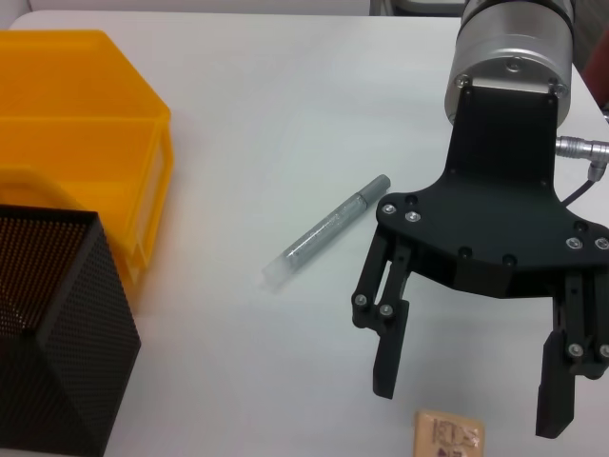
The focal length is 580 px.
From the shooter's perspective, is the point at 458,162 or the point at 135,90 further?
the point at 135,90

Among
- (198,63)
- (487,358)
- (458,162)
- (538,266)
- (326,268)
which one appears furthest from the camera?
(198,63)

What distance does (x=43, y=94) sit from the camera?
401 millimetres

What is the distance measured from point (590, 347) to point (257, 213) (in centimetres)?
27.1

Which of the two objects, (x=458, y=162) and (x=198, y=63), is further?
(x=198, y=63)

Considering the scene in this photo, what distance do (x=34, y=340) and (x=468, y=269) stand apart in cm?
16.7

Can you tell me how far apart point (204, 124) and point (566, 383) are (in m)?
0.388

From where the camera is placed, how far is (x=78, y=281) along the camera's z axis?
10.11 inches

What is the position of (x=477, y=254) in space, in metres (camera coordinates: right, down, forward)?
(0.065, 0.009, 0.211)

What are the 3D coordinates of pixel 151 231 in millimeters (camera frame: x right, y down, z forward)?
(-94, 0, 374)

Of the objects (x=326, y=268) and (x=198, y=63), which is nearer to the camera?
(x=326, y=268)

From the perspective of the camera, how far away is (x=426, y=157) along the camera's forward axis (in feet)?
1.577

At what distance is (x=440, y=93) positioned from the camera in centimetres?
54.9

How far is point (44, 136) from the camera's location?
0.423 m

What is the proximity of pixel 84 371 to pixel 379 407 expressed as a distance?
156 mm

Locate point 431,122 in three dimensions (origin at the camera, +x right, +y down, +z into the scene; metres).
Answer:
(0.118, -0.097, 0.516)

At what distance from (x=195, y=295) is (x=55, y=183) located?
12.1 centimetres

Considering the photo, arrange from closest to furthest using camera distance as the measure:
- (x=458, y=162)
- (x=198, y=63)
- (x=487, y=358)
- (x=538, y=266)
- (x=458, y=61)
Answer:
1. (x=538, y=266)
2. (x=458, y=162)
3. (x=458, y=61)
4. (x=487, y=358)
5. (x=198, y=63)

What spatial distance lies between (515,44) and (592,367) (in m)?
0.143

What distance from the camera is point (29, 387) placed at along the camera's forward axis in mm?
251

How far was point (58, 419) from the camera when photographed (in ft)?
0.887

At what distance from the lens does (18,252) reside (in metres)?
0.293

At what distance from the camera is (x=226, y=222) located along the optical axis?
427 mm
